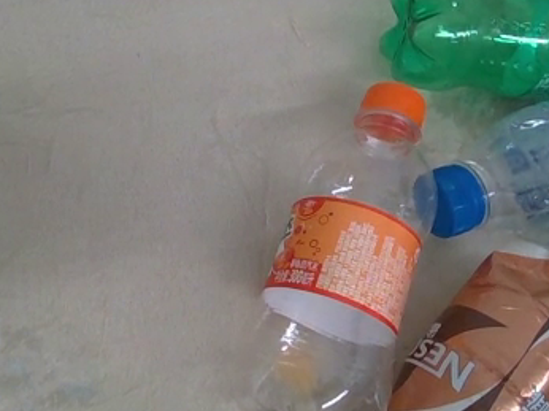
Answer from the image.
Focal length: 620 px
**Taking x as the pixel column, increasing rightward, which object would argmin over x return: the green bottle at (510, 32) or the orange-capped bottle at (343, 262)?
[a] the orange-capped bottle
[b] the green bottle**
a

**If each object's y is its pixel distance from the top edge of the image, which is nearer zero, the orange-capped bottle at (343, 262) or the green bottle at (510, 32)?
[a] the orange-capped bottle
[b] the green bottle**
b

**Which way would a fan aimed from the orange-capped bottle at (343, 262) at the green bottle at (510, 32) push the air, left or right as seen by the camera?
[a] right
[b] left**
a

